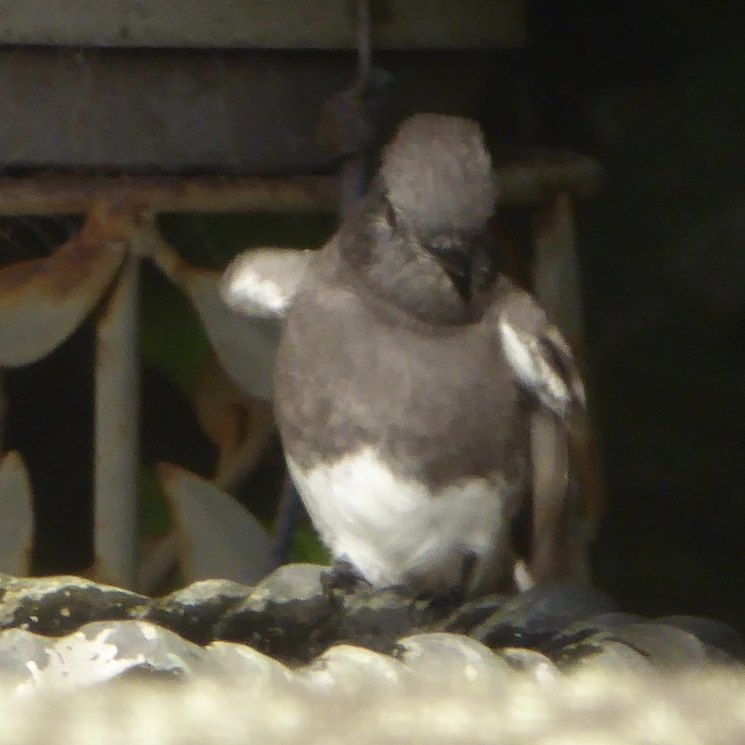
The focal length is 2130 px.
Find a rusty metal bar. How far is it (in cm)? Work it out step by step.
Location: (118, 434)
Edges: (115, 584), (126, 257)
Span in pixels = √((126 − 115)² + (584 − 257)²) = 327 px
True span ≈ 8.1 cm
Depth = focal length × true span ÷ span in pixels = 2130 × 8.1 ÷ 327 = 52.8 cm
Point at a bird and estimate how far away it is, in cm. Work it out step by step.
Location: (424, 381)
Edges: (383, 150), (476, 593)
Span in pixels = √((476 − 383)² + (593 − 150)²) = 453 px
True span ≈ 10.2 cm
Depth = focal length × true span ÷ span in pixels = 2130 × 10.2 ÷ 453 = 48.0 cm
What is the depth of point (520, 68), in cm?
59.5
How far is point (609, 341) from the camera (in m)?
0.625
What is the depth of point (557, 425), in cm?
49.7
